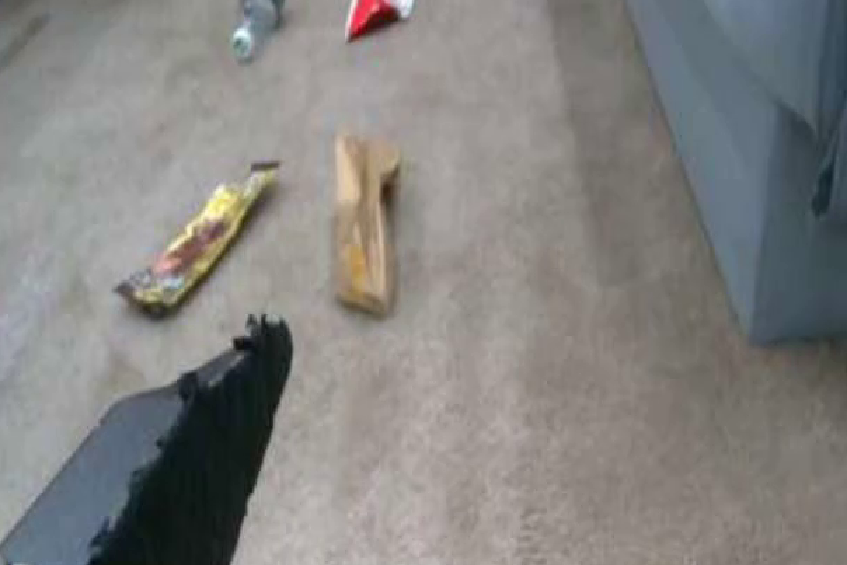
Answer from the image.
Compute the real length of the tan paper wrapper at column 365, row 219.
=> 17.5 centimeters
